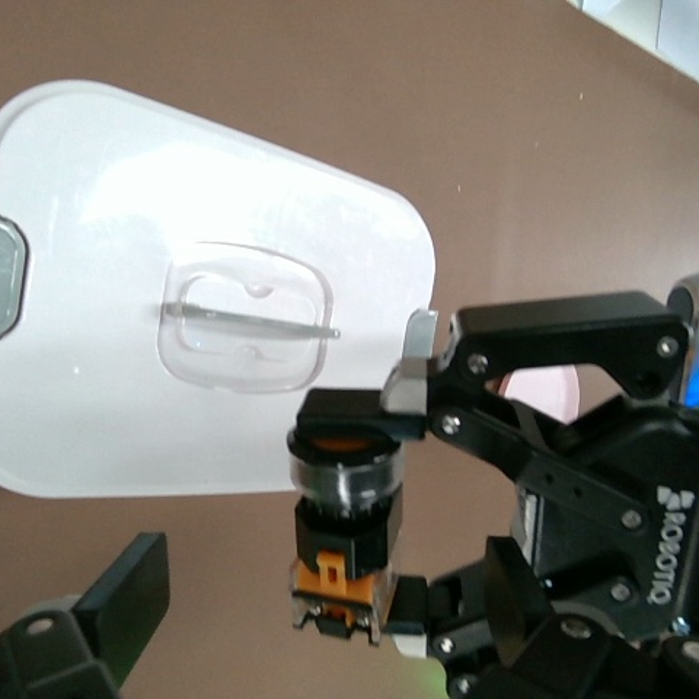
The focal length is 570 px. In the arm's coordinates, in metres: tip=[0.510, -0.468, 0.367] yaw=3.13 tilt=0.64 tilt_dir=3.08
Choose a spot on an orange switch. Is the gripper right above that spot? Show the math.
Orange switch: pixel (344, 545)
Spot straight below the gripper: (126, 429)
Gap right in the image ≈ 0.014 m
Gap up in the image ≈ -0.001 m
Image right, in the arm's axes = (cos(yaw), sin(yaw)) = (cos(3.13), sin(3.13)) = (-1.000, 0.012)
Image up, in the arm's axes = (-sin(yaw), cos(yaw)) = (-0.012, -1.000)
Move = gap right × image right + gap up × image up = 0.014 × (-1.000, 0.012) + (-0.001) × (-0.012, -1.000) = (-0.014, 0.001) m
New position = tip + move = (0.510, -0.468) + (-0.014, 0.001) = (0.496, -0.467) m
Length of the move = √((-0.014)² + 0.001²) = 0.014 m
Lined up (within 0.02 m)? 0.014 < 0.02, so yes
